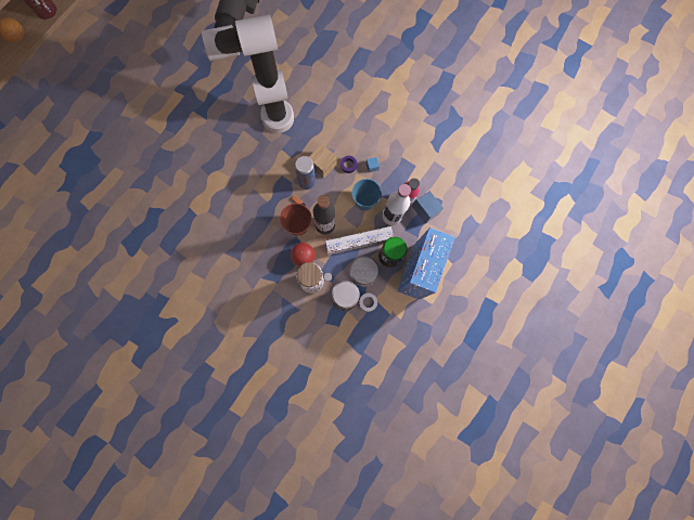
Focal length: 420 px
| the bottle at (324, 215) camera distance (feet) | 4 |
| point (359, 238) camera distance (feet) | 4 |
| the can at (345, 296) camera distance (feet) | 4 |
